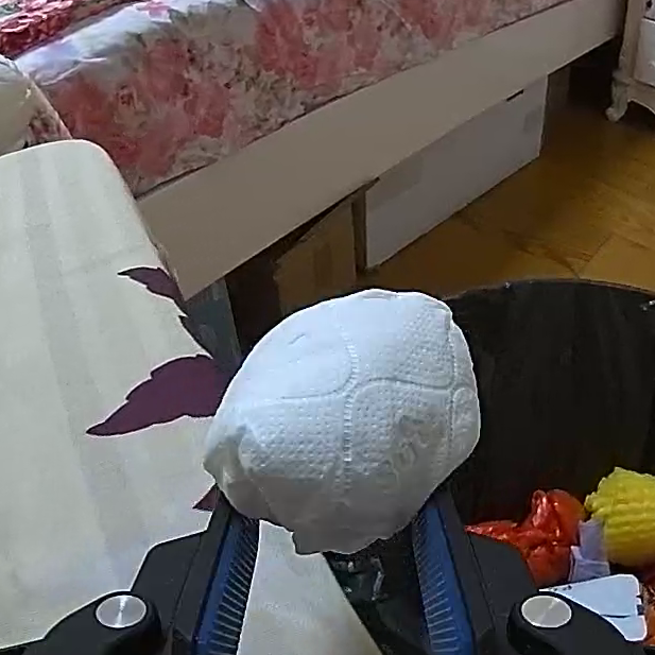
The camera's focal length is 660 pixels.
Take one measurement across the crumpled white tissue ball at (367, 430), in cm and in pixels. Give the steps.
Physical size ≈ 3.7 cm
Edges: (263, 338), (434, 490)
Apparent size = √((434 − 263)² + (490 − 338)²) = 229 px
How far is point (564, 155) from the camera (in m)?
1.555
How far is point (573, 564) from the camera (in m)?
0.286
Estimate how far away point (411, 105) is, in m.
1.007
